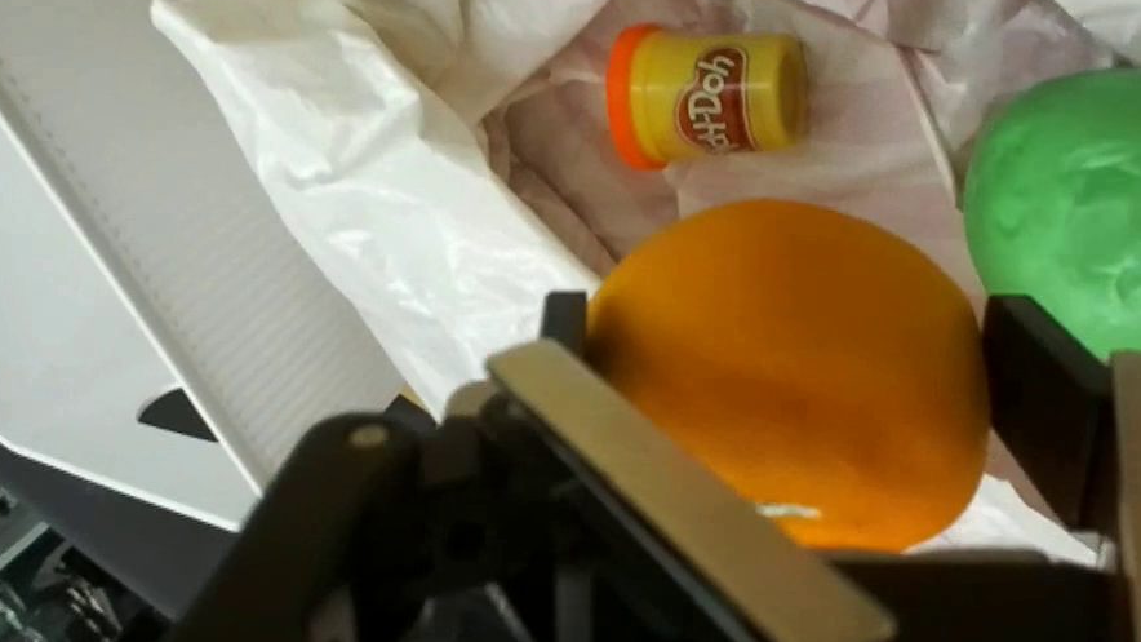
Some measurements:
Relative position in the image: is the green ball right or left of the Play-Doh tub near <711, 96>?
Right
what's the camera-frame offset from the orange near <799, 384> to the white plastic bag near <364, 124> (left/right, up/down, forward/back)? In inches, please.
Left 3.6 inches, up 1.8 inches, forward 4.3 inches
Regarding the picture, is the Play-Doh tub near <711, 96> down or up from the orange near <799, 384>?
Up
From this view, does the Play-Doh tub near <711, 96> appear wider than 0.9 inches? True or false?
True
